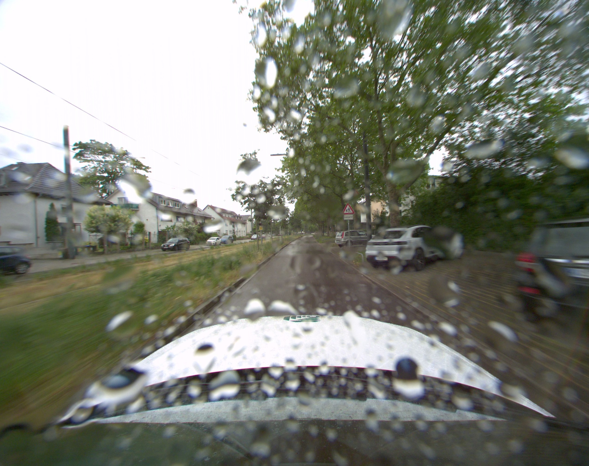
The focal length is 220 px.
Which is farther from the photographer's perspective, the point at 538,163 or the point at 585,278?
the point at 538,163

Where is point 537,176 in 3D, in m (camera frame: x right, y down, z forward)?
(12.37, -2.84, 11.43)

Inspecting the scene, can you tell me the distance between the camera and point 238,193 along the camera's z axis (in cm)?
1495

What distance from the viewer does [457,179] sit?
1293cm

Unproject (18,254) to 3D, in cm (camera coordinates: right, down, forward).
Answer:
(-1536, 121, 1210)

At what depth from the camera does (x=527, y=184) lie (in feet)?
28.6

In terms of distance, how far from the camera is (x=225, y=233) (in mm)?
56844

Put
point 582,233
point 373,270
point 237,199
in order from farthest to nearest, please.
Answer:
point 237,199 > point 373,270 > point 582,233

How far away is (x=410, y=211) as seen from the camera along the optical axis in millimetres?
21332

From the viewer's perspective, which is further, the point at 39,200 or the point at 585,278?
the point at 39,200

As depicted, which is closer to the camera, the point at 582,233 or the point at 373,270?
the point at 582,233

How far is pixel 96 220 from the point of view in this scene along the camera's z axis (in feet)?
79.2

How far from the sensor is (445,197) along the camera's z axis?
13.2 meters

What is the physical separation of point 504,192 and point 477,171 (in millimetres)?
1725

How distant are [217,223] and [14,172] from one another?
43199 millimetres

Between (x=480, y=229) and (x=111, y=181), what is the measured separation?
68.6m

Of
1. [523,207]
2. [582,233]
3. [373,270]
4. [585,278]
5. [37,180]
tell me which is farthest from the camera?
[37,180]

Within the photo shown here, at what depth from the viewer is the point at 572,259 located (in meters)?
2.74

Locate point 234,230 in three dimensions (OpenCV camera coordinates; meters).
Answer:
(-21.91, -0.27, 75.25)

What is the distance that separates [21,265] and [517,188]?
26.2 metres

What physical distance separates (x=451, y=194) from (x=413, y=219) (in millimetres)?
6206

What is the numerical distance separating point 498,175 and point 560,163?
2.14m

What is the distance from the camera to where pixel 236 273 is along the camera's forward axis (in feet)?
24.1
